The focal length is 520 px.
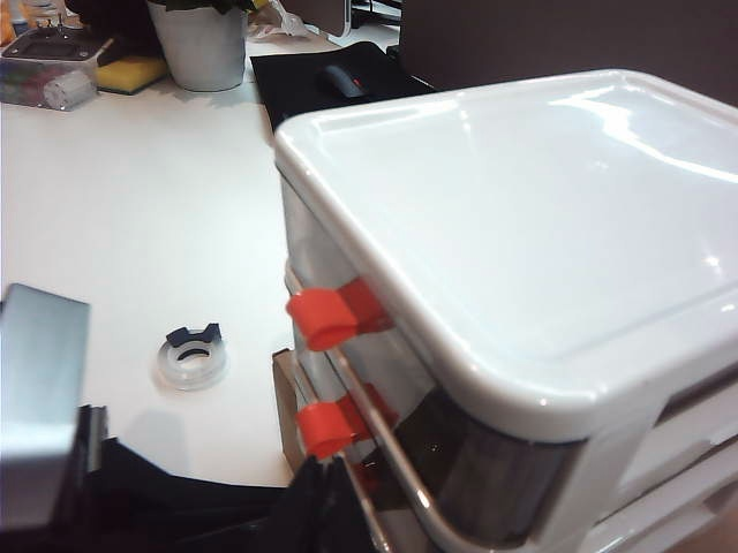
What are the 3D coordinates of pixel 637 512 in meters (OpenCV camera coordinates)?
(0.082, 0.075, 0.166)

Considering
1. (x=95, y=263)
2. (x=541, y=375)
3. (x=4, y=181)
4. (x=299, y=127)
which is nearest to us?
(x=541, y=375)

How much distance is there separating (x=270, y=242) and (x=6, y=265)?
0.24m

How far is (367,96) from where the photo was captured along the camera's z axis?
2.609 feet

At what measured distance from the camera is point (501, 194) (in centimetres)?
13.9

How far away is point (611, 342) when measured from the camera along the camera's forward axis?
96mm

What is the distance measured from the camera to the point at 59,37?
87.4 cm

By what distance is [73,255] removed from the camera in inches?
20.12

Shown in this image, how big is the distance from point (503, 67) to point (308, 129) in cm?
64.2

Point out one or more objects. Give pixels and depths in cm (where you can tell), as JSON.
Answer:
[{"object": "transparent tape", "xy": [193, 360]}, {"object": "white pot", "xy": [213, 45], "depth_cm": 80.9}]

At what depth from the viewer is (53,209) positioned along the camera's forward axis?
0.57m

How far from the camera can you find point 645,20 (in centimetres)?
53.7

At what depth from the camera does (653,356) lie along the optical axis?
94mm

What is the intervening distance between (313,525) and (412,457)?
0.04m

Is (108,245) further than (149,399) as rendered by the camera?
Yes

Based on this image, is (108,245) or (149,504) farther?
(108,245)

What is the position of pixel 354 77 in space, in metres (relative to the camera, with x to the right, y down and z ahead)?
(-0.034, -0.314, 0.837)

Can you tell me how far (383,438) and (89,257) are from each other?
0.47m
